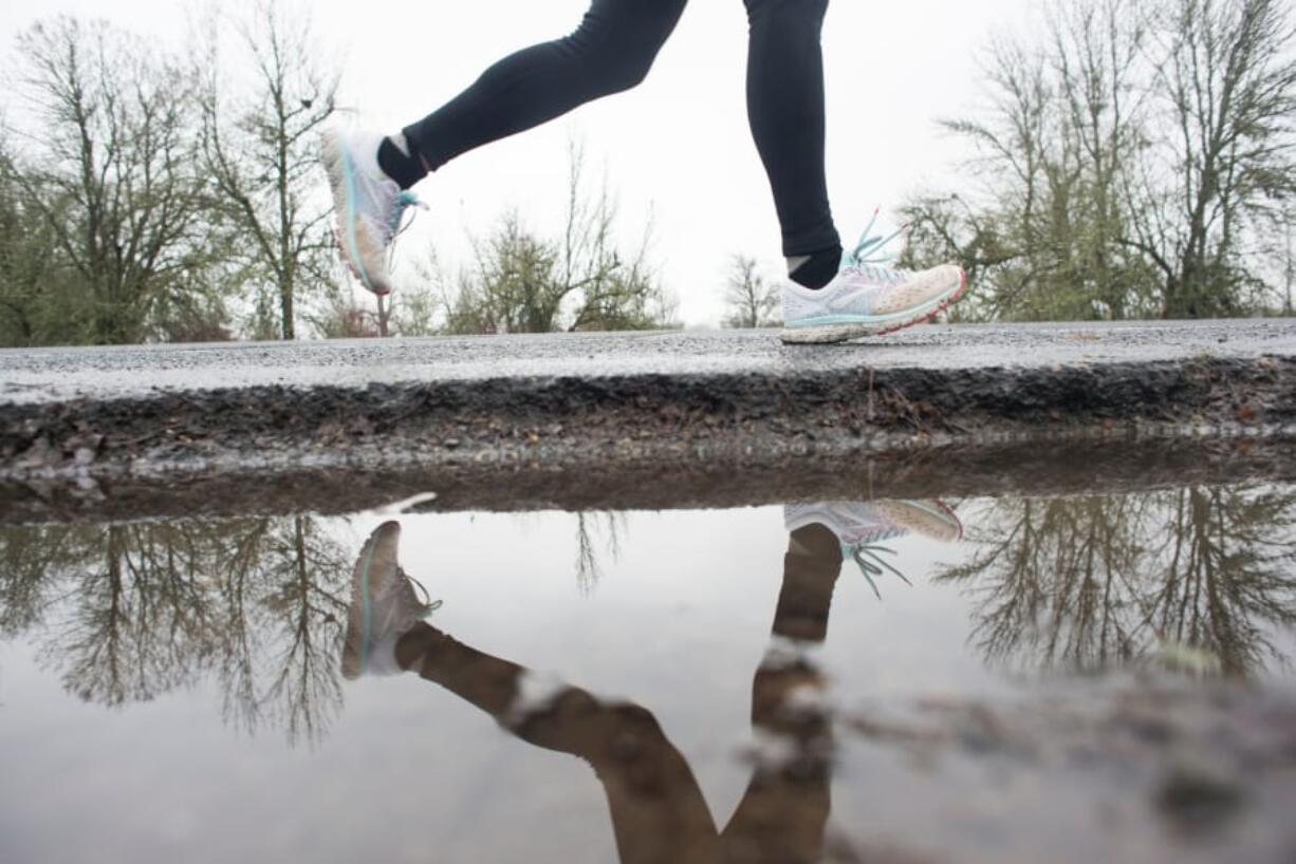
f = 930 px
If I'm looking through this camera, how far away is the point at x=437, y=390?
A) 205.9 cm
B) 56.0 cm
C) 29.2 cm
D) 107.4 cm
D
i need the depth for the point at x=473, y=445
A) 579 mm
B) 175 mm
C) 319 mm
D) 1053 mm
D
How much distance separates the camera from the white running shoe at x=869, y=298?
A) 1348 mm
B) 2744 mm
A
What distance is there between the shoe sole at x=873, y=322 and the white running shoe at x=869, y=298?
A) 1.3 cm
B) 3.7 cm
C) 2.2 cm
B
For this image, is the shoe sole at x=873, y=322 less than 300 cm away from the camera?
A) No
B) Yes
B
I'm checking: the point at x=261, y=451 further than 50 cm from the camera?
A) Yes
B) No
A
